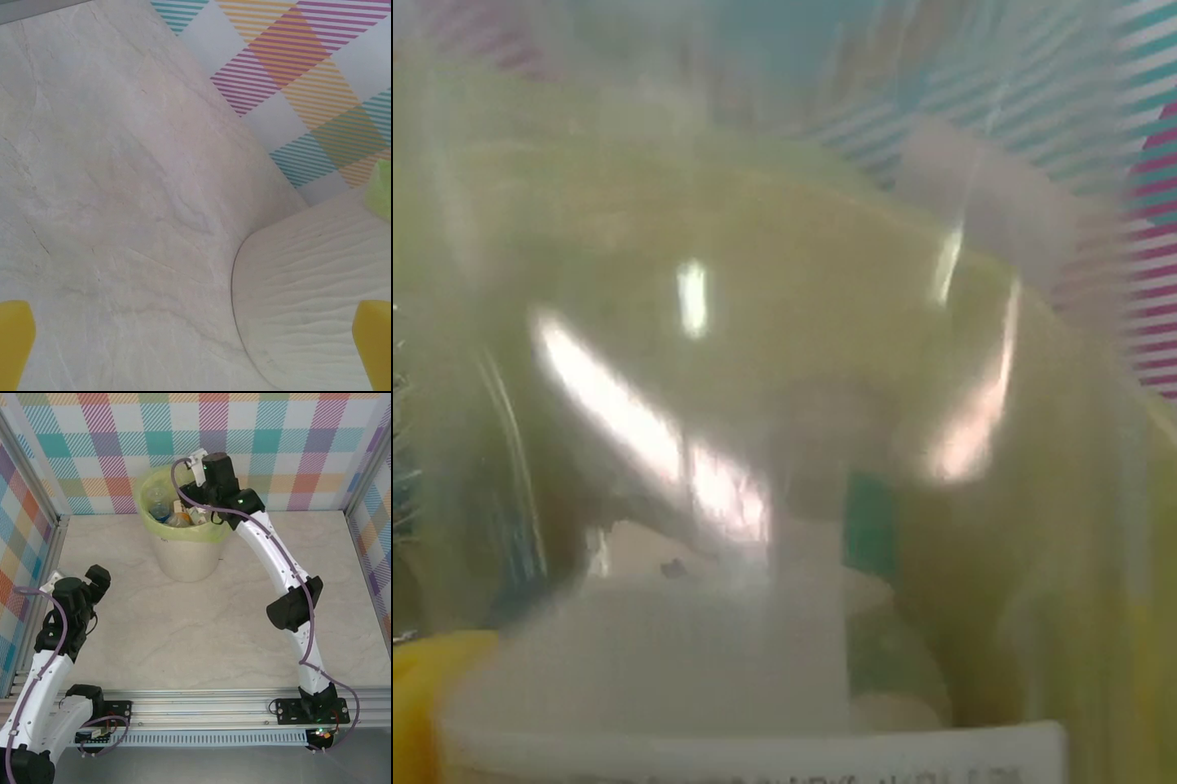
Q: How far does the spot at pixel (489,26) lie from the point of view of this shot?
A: Approx. 15.4 inches.
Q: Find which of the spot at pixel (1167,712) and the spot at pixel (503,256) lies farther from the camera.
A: The spot at pixel (503,256).
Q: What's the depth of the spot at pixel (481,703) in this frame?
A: Approx. 3.3 inches.
